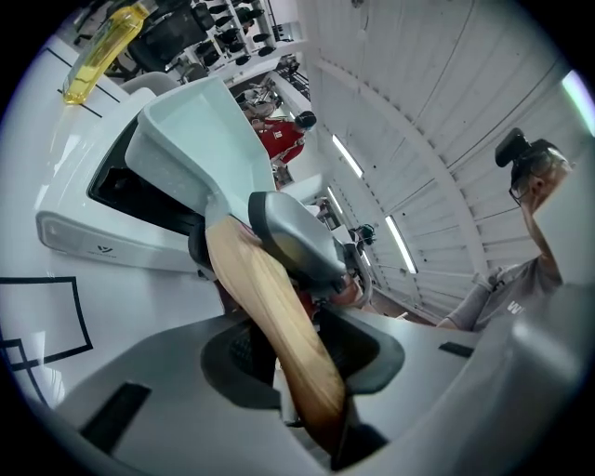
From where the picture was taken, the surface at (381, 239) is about 397.2 cm away.
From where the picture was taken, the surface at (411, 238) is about 258.6 cm away.
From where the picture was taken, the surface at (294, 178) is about 466.1 cm away.
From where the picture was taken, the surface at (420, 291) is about 281.2 cm away.
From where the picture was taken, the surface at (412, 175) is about 184.3 cm away.
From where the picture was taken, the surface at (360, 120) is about 224.4 cm away.
